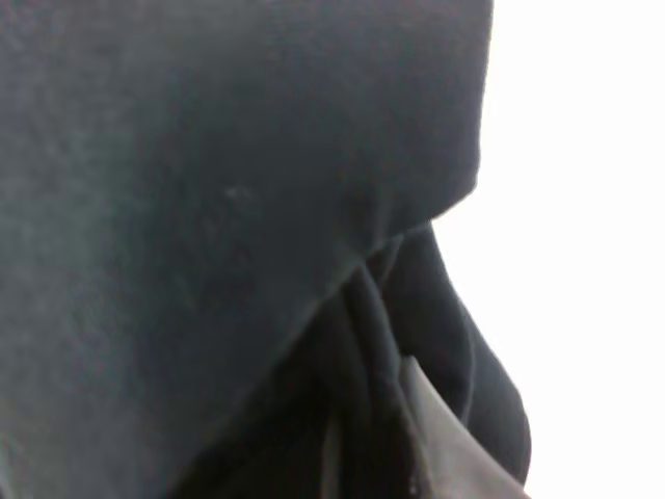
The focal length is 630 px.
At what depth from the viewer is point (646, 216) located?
10.69 inches

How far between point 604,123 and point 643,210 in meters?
0.041

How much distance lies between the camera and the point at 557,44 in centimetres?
27.5

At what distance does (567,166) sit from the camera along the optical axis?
0.902 feet

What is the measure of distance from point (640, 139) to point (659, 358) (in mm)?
93

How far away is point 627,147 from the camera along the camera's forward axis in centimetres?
27.3

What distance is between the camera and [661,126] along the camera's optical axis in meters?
0.272

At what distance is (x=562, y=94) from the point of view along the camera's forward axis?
0.277 m

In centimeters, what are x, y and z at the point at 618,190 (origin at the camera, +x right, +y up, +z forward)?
(12.3, 2.3, 27.3)

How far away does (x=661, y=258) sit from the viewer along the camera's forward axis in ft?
0.887

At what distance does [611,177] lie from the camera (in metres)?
0.273

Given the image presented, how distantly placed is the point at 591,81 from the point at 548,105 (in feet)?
0.069

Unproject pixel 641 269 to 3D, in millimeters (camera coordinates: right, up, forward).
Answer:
(131, -10, 271)

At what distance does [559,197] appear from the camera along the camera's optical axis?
275mm

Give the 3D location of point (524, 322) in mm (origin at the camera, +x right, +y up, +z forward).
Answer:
(83, -33, 273)
